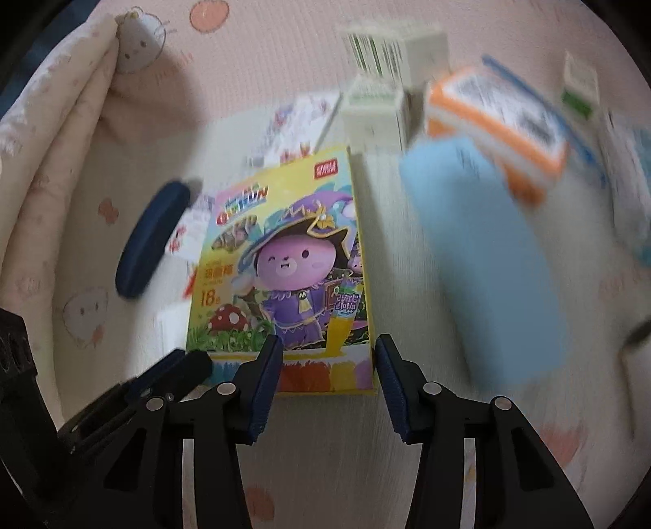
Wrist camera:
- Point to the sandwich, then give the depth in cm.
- I don't see any sandwich in this image.
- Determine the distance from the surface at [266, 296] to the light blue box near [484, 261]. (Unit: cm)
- About 12.4 centimeters.
